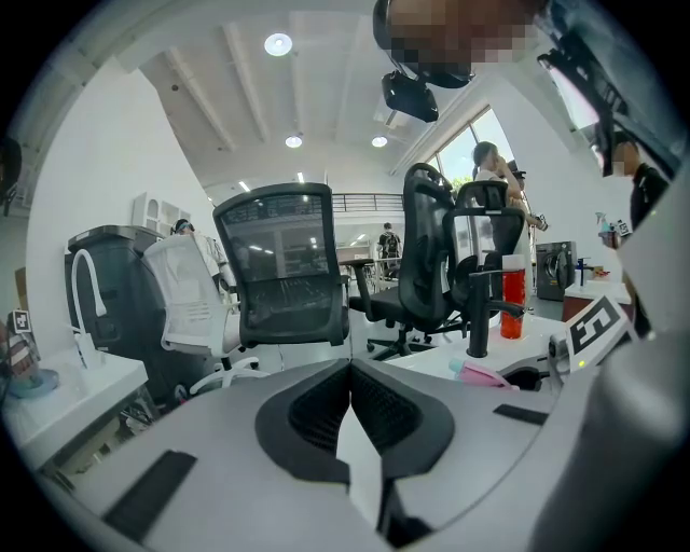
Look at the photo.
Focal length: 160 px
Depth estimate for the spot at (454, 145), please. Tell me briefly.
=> Somewhere near 3259 millimeters.
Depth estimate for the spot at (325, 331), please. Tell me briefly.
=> Somewhere near 592 millimeters.
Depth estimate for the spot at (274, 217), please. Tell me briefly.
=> Somewhere near 519 millimeters.
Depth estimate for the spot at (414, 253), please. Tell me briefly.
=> Somewhere near 670 millimeters.
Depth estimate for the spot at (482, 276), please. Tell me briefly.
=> Somewhere near 262 millimeters.
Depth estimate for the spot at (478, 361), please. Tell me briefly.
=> Somewhere near 260 millimeters.
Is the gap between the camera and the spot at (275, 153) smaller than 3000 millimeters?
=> no
